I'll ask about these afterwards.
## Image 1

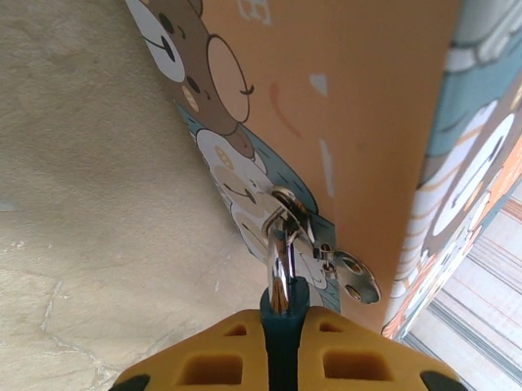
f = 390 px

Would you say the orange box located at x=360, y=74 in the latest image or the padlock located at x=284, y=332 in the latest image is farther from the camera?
the padlock
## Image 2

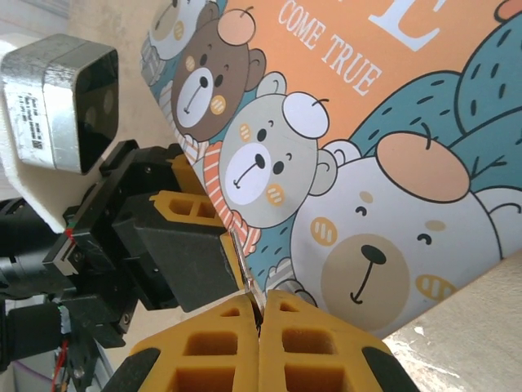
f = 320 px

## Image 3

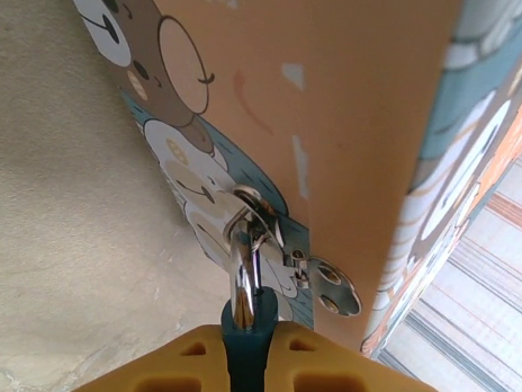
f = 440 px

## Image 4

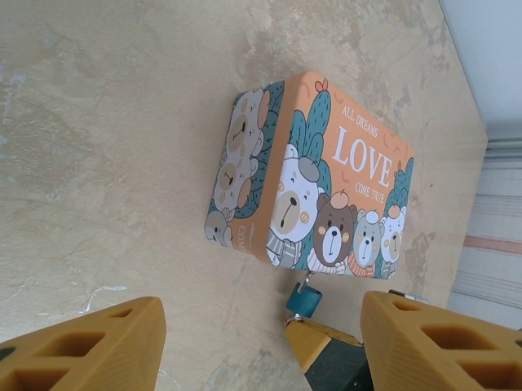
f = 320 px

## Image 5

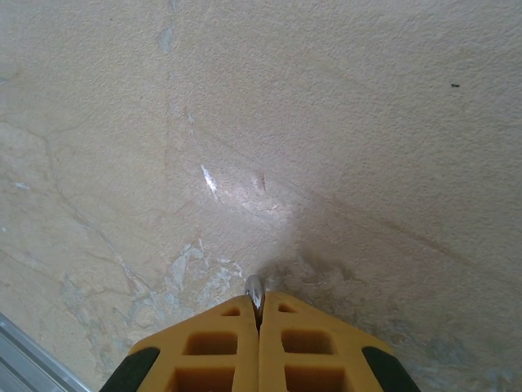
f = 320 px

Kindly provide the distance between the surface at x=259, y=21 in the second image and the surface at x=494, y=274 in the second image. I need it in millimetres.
roughly 126 mm
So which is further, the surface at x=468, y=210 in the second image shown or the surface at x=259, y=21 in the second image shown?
the surface at x=259, y=21 in the second image shown
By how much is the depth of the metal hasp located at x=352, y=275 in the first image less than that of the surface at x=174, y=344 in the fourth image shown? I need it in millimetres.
134 mm
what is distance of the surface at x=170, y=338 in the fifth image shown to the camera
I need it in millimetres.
roughly 67 mm
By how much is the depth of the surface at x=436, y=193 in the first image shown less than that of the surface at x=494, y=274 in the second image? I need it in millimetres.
55 mm
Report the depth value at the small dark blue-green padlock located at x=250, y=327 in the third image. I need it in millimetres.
roughly 84 mm
